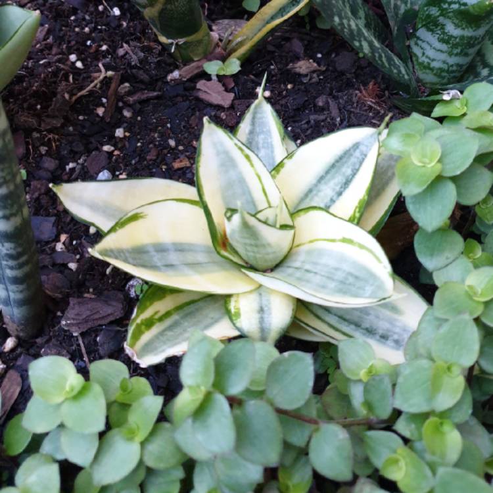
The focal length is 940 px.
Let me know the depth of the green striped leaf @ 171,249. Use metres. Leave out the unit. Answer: 0.515
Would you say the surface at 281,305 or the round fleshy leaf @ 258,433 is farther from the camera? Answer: surface at 281,305
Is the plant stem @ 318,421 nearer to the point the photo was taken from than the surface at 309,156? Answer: yes
